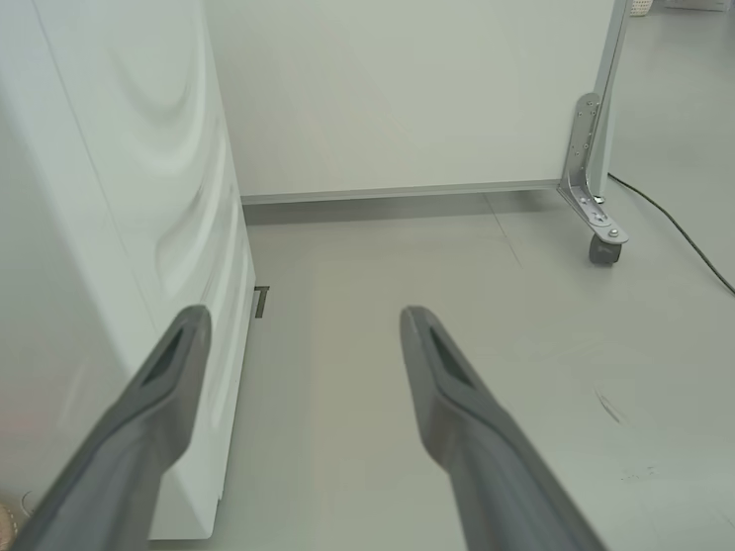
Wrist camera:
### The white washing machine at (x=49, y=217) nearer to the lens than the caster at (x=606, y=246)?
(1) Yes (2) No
1

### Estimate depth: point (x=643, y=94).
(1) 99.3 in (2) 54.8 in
2

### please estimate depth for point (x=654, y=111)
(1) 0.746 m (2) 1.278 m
2

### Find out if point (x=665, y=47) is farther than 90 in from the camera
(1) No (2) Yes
1

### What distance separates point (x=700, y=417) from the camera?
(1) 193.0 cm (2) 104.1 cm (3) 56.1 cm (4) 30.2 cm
3

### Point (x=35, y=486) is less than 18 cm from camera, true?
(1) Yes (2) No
2

